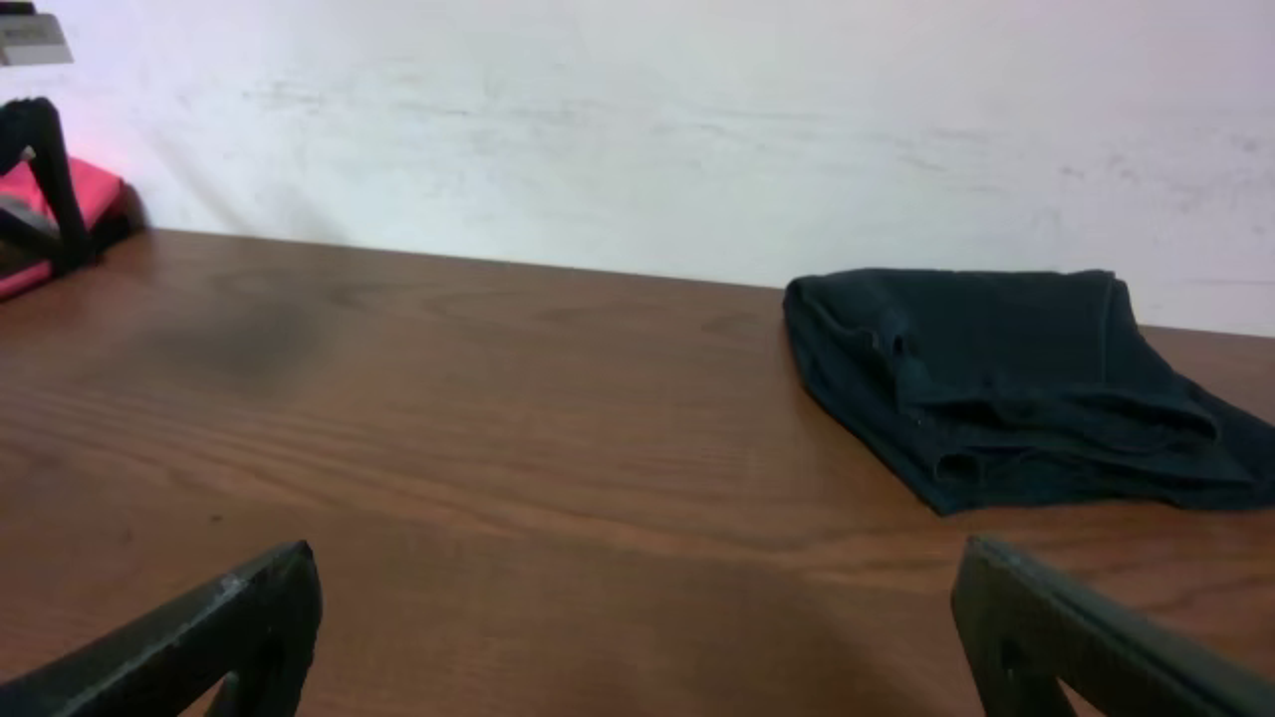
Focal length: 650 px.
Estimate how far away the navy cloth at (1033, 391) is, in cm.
43.6
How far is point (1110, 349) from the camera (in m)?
0.450
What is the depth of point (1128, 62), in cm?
48.1
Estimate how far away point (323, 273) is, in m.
0.595
